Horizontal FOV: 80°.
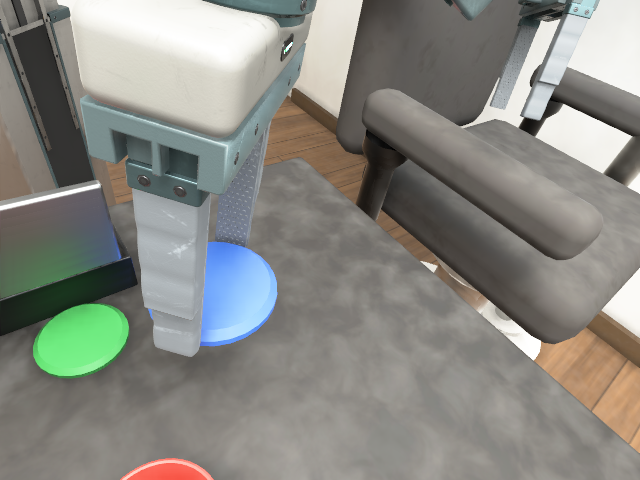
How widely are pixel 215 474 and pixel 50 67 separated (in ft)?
2.489

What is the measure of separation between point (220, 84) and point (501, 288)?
28.54 inches

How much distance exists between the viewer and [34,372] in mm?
367

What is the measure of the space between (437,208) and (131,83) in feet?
2.446

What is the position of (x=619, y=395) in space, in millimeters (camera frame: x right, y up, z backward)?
(1104, -573, -1408)

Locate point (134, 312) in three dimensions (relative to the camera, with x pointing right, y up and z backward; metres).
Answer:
(-0.209, -0.082, -0.431)

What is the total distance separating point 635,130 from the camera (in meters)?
0.955

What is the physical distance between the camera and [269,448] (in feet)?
1.157

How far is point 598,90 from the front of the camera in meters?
0.992

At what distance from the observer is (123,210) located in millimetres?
544

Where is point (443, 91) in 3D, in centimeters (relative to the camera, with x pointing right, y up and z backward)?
(31.9, 38.4, -98.8)

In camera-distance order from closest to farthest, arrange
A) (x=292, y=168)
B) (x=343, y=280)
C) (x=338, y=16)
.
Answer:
(x=343, y=280), (x=292, y=168), (x=338, y=16)

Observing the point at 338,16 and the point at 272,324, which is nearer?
the point at 272,324

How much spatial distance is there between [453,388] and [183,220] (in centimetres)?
38.8

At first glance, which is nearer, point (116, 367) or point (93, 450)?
point (93, 450)

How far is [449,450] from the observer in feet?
1.241

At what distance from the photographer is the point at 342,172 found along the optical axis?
2.186 meters

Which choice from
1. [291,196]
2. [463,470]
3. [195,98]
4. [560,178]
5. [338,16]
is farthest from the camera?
[338,16]

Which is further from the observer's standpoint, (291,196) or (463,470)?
(291,196)

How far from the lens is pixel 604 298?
26.97 inches

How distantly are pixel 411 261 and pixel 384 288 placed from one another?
0.076 metres

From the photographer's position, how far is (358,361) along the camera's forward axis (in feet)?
1.419

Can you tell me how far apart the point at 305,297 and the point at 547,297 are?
44.9 cm
